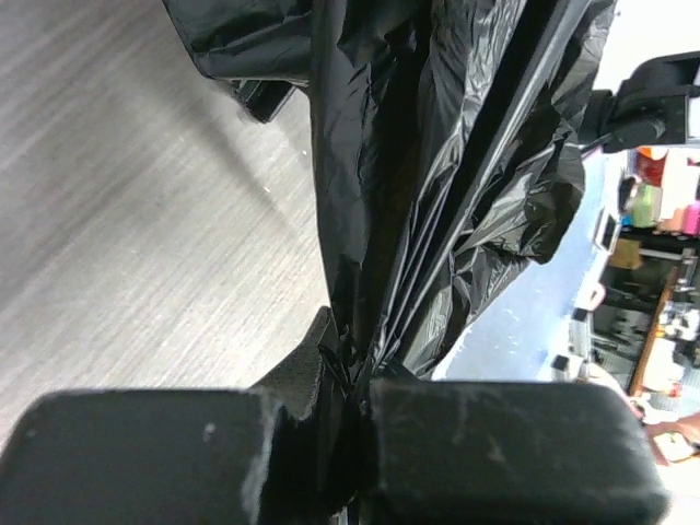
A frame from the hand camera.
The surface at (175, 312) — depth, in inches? 8.5
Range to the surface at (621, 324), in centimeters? 372.3
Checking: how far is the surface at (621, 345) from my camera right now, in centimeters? 366.1
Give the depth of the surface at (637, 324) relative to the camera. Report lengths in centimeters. 362.3
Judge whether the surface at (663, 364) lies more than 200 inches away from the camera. no
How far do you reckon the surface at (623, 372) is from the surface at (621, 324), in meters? 0.419
